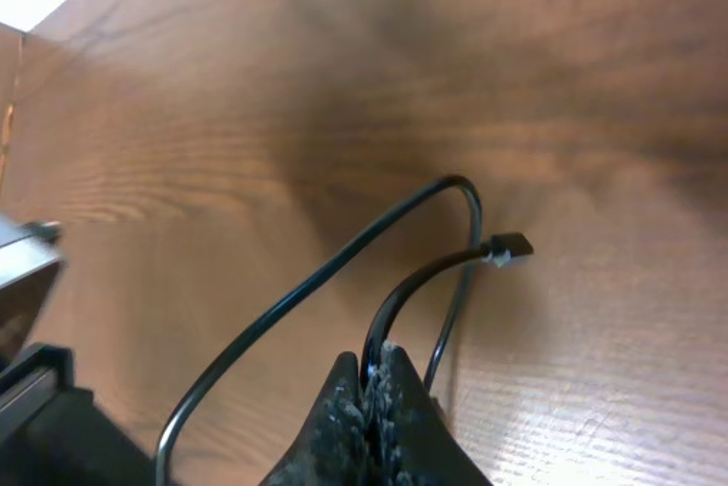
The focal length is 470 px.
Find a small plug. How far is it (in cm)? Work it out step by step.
Location: (510, 247)
Edges: (491, 251), (532, 247)
Apparent size = sqrt((532 - 491)**2 + (251 - 247)**2) = 41 px
True size ~ 2.0 cm
Distance = focal length * true size / apparent size = 470 * 2.0 / 41 = 22.9 cm
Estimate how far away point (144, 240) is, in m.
0.451
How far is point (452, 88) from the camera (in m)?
0.260
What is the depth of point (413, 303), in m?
0.257
